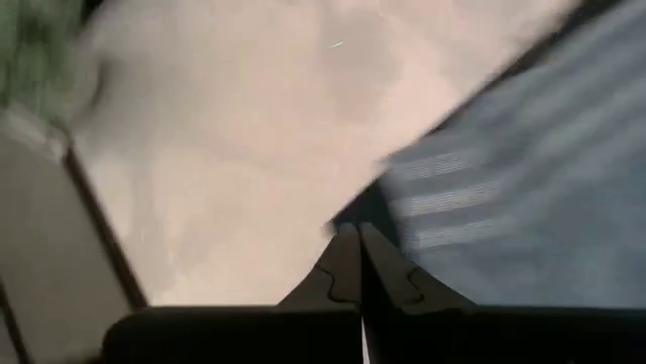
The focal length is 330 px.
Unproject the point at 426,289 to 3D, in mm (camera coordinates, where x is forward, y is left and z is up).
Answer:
(64, -20, -21)

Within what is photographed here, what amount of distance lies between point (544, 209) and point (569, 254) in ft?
0.10

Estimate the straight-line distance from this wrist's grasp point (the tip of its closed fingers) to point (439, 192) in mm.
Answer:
137

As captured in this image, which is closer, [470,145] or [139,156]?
[470,145]

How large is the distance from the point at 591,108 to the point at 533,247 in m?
0.09

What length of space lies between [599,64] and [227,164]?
0.919 feet

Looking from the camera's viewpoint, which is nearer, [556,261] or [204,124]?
[556,261]

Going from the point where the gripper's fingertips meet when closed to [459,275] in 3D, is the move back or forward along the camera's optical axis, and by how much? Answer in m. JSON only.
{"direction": "forward", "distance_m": 0.117}

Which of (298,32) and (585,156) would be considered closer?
(585,156)

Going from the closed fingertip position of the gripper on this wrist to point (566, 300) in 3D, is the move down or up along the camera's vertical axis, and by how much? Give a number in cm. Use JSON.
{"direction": "down", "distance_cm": 5.5}

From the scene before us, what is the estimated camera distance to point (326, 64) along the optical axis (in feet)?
0.91

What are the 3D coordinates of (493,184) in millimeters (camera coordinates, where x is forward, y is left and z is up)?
(216, -111, 0)

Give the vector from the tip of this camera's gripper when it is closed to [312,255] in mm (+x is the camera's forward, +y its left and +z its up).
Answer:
(146, 21, -37)

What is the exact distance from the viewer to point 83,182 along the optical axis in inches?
13.81

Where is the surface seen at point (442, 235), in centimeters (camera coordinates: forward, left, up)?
(22.9, -8.2, -3.6)

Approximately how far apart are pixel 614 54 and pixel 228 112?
11.25 inches

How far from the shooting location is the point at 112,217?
33.0cm

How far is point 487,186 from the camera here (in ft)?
0.71

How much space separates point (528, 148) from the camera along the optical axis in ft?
0.69

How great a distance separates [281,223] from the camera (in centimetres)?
26.8

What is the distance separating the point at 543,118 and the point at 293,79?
190 millimetres

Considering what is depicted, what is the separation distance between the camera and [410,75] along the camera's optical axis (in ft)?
0.82

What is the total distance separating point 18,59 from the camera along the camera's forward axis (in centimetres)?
25.9

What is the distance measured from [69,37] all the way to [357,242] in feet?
1.16

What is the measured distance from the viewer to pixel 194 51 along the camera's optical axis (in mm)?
323
